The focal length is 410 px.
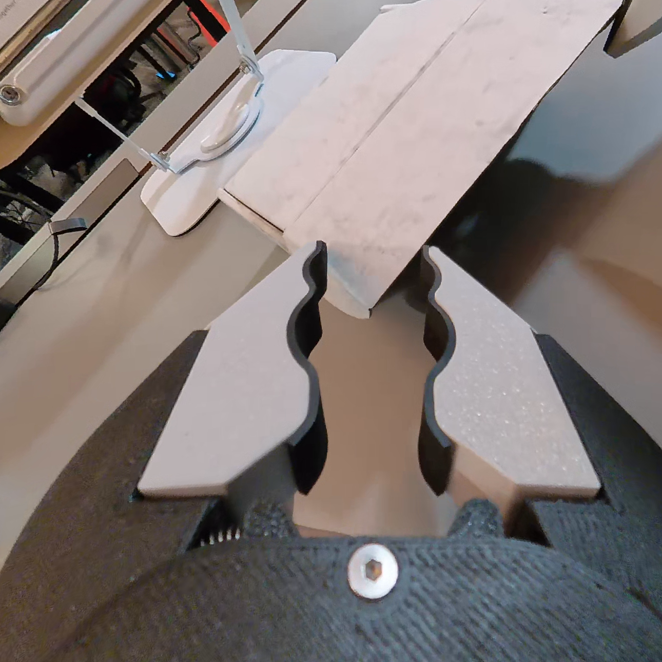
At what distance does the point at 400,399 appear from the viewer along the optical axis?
18.0cm

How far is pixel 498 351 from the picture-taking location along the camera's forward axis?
0.283 feet

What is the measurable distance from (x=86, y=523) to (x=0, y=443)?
39.5cm

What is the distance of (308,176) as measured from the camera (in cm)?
18.0

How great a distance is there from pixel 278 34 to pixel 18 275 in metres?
0.455

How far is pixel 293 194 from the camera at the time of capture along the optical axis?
0.182 metres

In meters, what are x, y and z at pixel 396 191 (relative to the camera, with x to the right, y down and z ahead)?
(0.026, -0.054, 0.148)

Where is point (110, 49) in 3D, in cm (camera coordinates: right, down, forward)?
(-14.1, -18.8, 27.3)

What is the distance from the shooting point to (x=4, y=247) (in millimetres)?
3146

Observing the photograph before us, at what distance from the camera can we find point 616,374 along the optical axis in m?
0.132

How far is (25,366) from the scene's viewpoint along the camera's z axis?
1.419ft

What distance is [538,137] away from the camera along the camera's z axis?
0.628 ft

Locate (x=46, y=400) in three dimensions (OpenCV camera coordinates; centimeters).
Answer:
(-22.3, 5.0, 37.4)

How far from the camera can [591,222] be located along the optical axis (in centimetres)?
15.8

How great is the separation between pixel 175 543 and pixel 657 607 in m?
0.062

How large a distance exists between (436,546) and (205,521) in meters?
0.033
